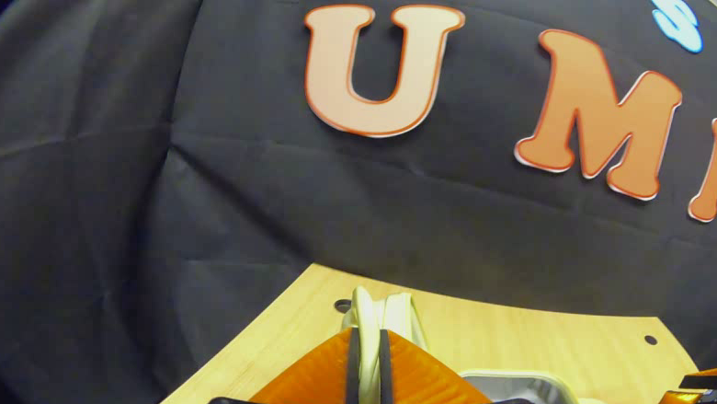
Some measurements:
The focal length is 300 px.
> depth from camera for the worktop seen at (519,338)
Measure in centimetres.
52
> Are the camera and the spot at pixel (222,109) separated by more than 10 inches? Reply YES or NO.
YES
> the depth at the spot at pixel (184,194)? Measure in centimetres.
63
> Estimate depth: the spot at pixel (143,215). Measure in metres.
0.55
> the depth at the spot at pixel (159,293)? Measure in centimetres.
60
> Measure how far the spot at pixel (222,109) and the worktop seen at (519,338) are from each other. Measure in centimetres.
92
